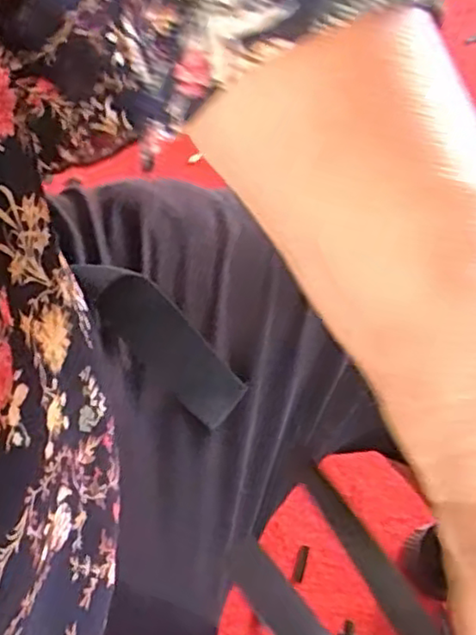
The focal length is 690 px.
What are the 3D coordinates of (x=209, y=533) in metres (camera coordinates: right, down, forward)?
(-0.016, 0.115, 0.365)

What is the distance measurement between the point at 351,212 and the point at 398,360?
0.034 m

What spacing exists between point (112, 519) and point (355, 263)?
155mm

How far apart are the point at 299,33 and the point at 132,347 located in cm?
21.4

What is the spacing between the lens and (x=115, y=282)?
1.060ft

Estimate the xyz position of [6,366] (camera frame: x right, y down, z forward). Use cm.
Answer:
(-6.8, 1.5, 19.4)

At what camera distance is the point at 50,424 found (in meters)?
0.219

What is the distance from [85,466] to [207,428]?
0.415 ft

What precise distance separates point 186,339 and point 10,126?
177mm

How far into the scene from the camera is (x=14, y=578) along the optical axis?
0.208 m

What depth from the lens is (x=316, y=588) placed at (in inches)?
29.04

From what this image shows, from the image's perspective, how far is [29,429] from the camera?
0.210 m

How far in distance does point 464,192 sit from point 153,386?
236 millimetres

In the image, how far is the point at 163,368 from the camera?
35.7 cm

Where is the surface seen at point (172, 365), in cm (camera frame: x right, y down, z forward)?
(-3.5, 2.5, 35.7)

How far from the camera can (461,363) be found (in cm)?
13.4

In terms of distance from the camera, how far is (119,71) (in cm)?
23.3

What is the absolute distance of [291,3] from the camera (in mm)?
163
